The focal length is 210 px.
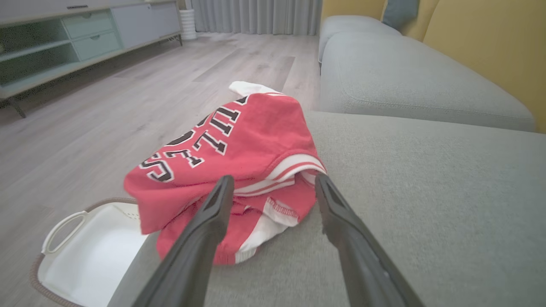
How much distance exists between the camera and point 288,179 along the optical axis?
0.729 feet

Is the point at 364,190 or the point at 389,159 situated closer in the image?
the point at 364,190

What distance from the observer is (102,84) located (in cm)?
161.5

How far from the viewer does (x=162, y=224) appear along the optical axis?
0.203m

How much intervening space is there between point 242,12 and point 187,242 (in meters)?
4.019

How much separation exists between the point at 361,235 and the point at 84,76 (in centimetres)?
251.9

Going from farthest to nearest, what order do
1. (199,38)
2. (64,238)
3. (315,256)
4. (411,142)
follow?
1. (199,38)
2. (64,238)
3. (411,142)
4. (315,256)

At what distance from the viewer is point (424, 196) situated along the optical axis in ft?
0.802

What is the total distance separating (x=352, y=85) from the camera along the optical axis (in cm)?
63.6

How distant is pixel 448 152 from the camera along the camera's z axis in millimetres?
310

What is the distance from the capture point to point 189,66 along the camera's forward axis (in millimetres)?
1946

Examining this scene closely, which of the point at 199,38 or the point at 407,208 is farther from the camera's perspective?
the point at 199,38

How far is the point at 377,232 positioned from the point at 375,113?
0.446m

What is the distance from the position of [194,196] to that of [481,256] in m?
0.279

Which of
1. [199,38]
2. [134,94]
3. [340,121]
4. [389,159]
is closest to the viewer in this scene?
[389,159]

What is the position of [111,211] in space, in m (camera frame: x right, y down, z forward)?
(-0.422, 0.128, 0.533)

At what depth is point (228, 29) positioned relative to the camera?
3431 mm

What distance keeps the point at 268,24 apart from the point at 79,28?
2602 mm

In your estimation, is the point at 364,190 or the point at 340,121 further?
the point at 340,121

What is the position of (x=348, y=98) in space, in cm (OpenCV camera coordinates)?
(21.9, -18.7, 60.3)

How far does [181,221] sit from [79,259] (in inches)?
18.91

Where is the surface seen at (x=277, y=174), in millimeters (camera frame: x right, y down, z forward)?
(4, 10, 189)

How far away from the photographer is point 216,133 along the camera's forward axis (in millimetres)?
216
